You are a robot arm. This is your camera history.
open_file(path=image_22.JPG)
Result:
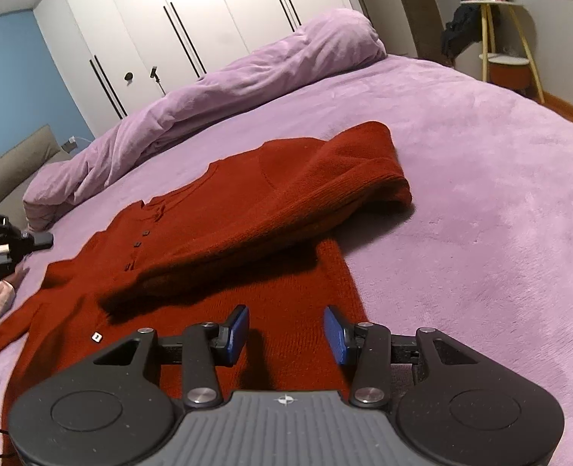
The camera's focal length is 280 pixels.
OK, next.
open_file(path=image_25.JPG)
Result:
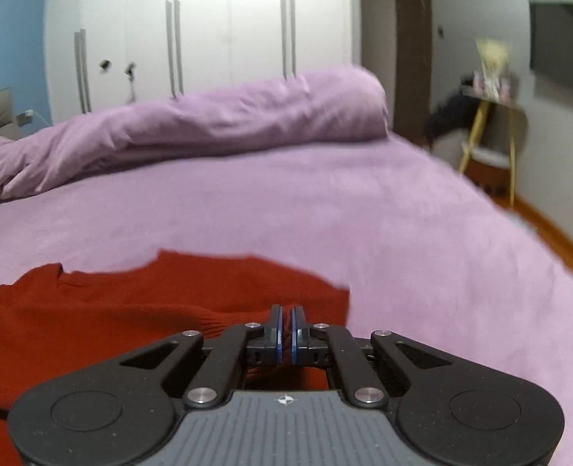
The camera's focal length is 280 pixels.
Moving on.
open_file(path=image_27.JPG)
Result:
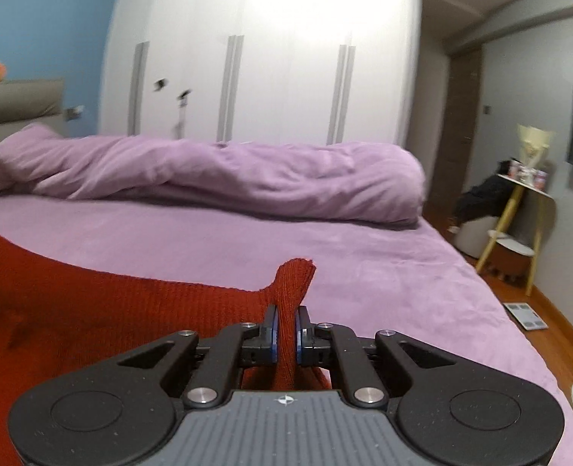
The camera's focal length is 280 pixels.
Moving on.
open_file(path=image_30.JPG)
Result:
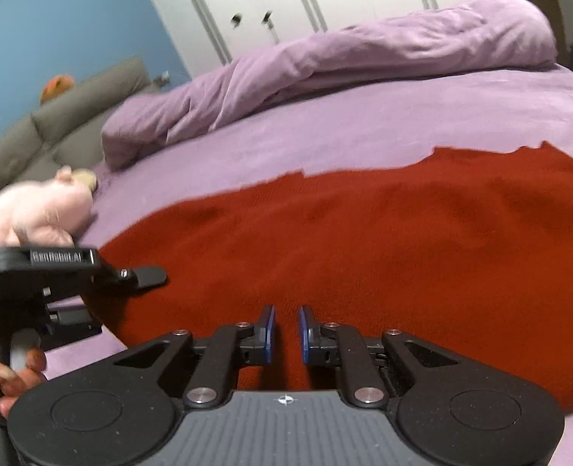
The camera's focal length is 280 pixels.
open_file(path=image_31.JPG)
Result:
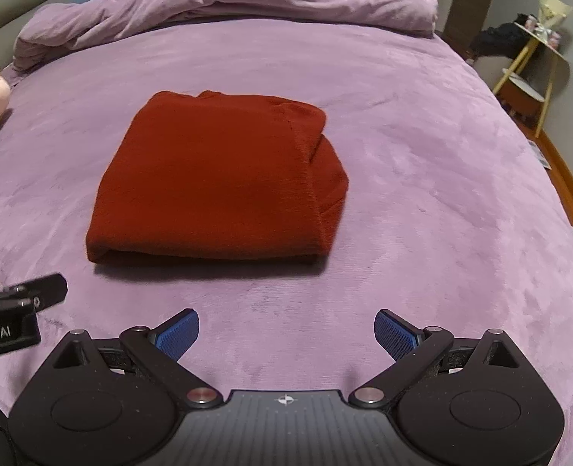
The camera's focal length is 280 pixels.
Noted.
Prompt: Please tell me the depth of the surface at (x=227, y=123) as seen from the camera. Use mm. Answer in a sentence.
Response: That's 266 mm.

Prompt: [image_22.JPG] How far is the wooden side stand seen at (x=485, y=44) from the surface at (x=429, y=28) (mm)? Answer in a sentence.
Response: That's roughly 1587 mm.

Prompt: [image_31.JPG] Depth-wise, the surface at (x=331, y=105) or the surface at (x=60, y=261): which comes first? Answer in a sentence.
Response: The surface at (x=60, y=261) is nearer.

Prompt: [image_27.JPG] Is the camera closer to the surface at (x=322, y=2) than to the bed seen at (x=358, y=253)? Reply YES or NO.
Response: NO

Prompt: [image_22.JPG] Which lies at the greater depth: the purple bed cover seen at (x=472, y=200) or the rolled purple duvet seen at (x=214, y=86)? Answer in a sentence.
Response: My answer is the rolled purple duvet.

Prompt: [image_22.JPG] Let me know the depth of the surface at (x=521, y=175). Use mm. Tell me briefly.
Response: Estimated at 163 mm.

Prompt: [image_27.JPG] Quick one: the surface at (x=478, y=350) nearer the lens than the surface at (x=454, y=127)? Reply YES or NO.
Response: YES

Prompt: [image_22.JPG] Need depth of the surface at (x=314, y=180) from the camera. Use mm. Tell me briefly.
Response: Depth: 185 mm.

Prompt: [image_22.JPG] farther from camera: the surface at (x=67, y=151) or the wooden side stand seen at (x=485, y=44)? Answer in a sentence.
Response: The surface at (x=67, y=151) is the farther one.

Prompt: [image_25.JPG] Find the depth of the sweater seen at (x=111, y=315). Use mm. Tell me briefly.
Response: About 203 mm.

